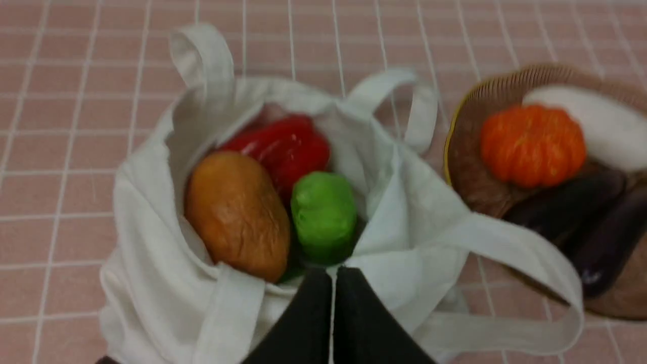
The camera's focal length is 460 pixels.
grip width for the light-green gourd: 3.8 centimetres
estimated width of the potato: 5.0 centimetres
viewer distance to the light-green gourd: 26.0 centimetres
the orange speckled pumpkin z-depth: 35.1 centimetres
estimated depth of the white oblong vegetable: 39.7 centimetres
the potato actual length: 8.0 centimetres
